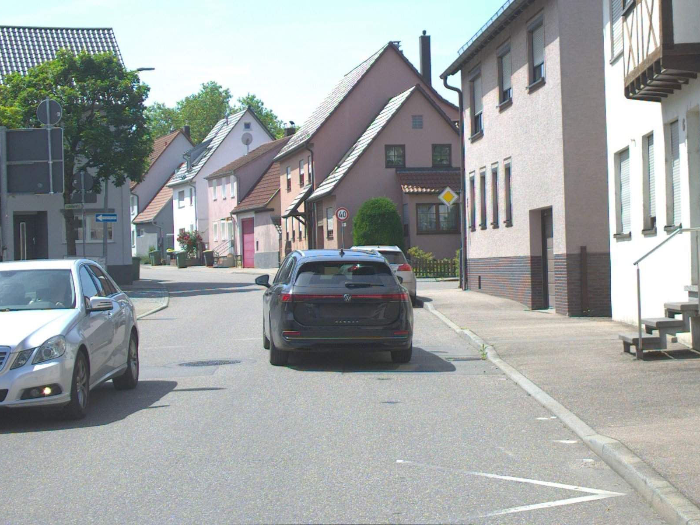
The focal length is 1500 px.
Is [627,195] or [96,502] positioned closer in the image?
[96,502]

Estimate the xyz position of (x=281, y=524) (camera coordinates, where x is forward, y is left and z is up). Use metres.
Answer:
(8.21, 0.37, -1.43)

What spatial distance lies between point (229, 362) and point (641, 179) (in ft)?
27.9

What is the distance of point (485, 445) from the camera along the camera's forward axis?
37.6 feet

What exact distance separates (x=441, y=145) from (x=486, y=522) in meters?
58.3

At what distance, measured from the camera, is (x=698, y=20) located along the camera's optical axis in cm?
1705

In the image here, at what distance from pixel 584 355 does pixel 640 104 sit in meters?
6.06

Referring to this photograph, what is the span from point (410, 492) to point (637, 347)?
35.5ft

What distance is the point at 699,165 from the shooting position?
1869cm

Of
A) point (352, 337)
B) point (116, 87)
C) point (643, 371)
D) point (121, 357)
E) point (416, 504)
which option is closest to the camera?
point (416, 504)

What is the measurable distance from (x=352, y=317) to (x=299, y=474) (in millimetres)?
7644

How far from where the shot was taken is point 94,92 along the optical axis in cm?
5016

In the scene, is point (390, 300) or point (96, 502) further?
point (390, 300)

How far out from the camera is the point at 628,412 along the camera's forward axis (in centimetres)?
1302

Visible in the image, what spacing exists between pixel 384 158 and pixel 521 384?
49.5 meters

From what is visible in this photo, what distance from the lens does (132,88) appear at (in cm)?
5081

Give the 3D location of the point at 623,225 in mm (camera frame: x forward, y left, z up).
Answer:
(29001, -5297, 712)

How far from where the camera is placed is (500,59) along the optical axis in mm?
37589

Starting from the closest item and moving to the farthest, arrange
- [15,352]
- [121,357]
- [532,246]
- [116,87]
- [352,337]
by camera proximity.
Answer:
[15,352] → [121,357] → [352,337] → [532,246] → [116,87]

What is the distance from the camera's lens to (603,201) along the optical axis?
29.0 m

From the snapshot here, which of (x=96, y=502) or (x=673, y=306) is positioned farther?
(x=673, y=306)

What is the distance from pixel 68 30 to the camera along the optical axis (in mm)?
58612

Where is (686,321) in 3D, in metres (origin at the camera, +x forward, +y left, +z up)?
(17.41, -3.91, -0.68)
